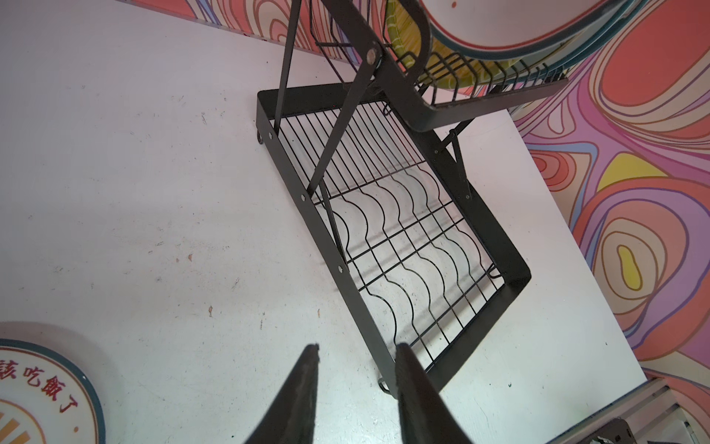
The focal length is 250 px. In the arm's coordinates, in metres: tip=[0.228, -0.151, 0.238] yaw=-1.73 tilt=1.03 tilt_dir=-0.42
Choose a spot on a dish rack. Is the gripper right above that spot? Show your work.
Dish rack: at (427, 267)
Spot straight below the gripper: (275, 367)
Offset right in the image ≈ 0.215 m
Offset up in the image ≈ 0.130 m
Image right, in the arm's axes = (cos(yaw), sin(yaw)) = (cos(-1.73), sin(-1.73)) = (-0.159, -0.987)
Image up, in the arm's axes = (-sin(yaw), cos(yaw)) = (0.987, -0.159)
Move = offset right × image right + offset up × image up = 0.215 × (-0.159, -0.987) + 0.130 × (0.987, -0.159) = (0.094, -0.233) m
Goal = tip + move = (0.228, -0.151) + (0.094, -0.233) = (0.322, -0.384) m
Length of the move = √(0.094² + (-0.233)²) = 0.251 m
Lined up (within 0.02 m)? 0.251 ≥ 0.02, so no
